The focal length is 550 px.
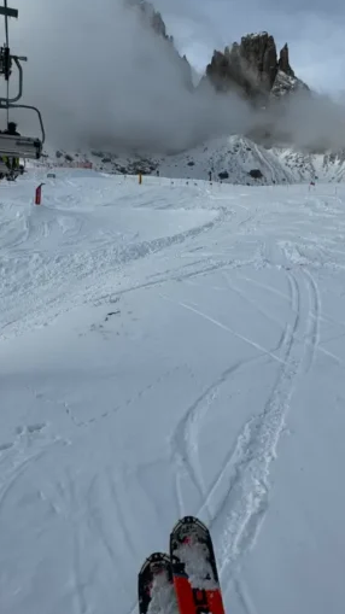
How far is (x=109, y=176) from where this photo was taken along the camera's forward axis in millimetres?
48304

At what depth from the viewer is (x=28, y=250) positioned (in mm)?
20199

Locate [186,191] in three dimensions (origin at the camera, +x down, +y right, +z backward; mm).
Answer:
(-8412, 1009, -38867)

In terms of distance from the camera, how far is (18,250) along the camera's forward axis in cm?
2016

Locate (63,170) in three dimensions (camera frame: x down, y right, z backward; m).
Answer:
(-12.68, -9.99, -49.92)

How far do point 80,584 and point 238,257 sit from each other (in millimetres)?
12636

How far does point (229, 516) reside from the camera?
185 inches

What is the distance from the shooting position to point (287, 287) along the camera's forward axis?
12.3 m

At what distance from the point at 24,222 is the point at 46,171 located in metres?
26.6

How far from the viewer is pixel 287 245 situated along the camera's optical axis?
56.3ft

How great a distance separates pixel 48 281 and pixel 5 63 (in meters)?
9.79

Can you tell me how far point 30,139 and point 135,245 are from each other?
10.3m

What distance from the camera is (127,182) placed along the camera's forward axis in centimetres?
4352

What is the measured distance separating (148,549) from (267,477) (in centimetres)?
136

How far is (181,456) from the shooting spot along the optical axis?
5.62m

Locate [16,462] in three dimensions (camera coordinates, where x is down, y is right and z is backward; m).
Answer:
(1.47, -1.51, -5.61)

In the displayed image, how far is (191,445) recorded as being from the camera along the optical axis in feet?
19.1

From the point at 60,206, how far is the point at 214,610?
92.9 feet
